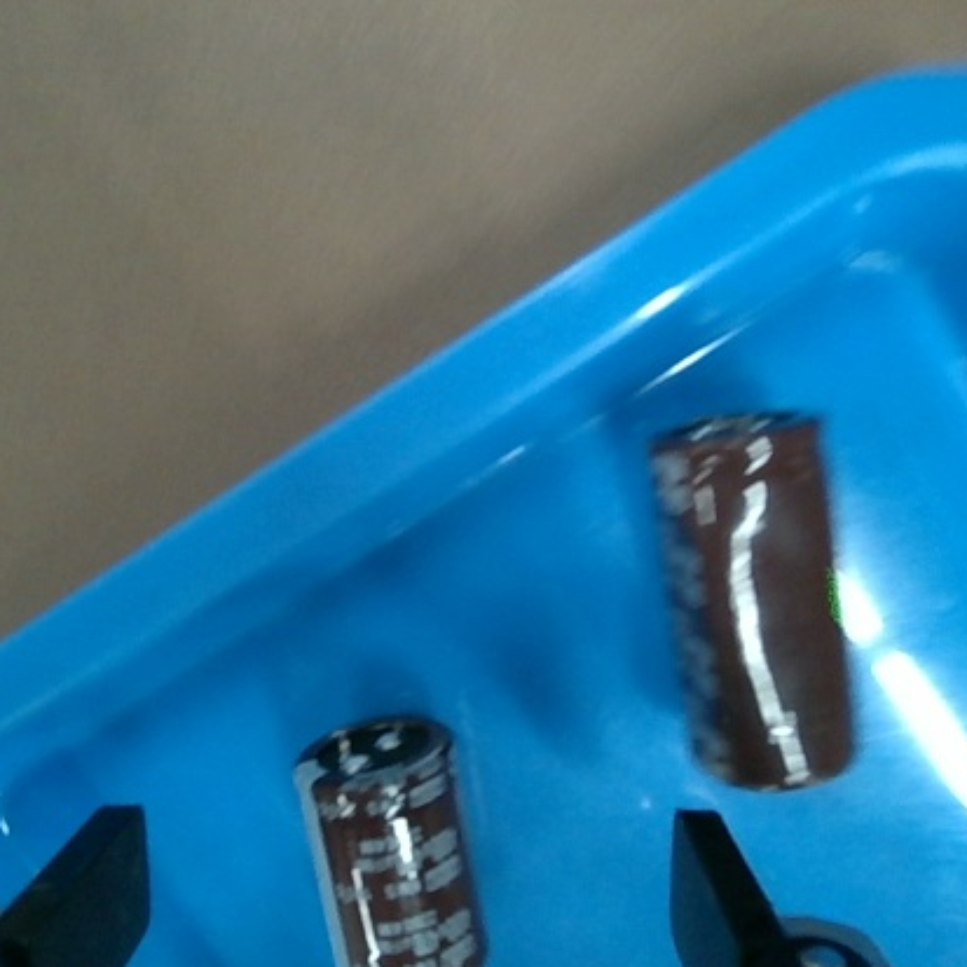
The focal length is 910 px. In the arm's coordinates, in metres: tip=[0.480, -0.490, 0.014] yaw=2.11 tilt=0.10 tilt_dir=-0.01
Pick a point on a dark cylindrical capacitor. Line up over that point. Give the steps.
Dark cylindrical capacitor: pixel (378, 785)
Spot straight below the gripper: (409, 858)
Offset right in the picture ≈ -0.004 m
Offset up in the picture ≈ 0.018 m
Picture right, in the arm's axes = (cos(yaw), sin(yaw)) = (cos(2.11), sin(2.11)) = (-0.513, 0.858)
Picture up, in the arm's axes = (-sin(yaw), cos(yaw)) = (-0.858, -0.513)
Move = offset right · picture right + offset up · picture up = -0.004 · (-0.513, 0.858) + 0.018 · (-0.858, -0.513) = (-0.013, -0.013) m
Target = tip + move = (0.480, -0.490) + (-0.013, -0.013) = (0.467, -0.503) m
Length of the move = √((-0.013)² + (-0.013)²) = 0.018 m
Lined up to begin with (within 0.02 m)? 0.018 < 0.02, so yes
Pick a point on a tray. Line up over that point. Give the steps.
Tray: pixel (944, 265)
Spot straight below the gripper: (409, 858)
Offset right in the picture ≈ 0.094 m
Offset up in the picture ≈ 0.104 m
Picture right, in the arm's axes = (cos(yaw), sin(yaw)) = (cos(2.11), sin(2.11)) = (-0.513, 0.858)
Picture up, in the arm's axes = (-sin(yaw), cos(yaw)) = (-0.858, -0.513)
Move = offset right · picture right + offset up · picture up = 0.094 · (-0.513, 0.858) + 0.104 · (-0.858, -0.513) = (-0.137, 0.027) m
Target = tip + move = (0.480, -0.490) + (-0.137, 0.027) = (0.343, -0.463) m
Length of the move = √((-0.137)² + 0.027²) = 0.140 m
Lined up to begin with (within 0.02 m)? 0.140 ≥ 0.02, so no
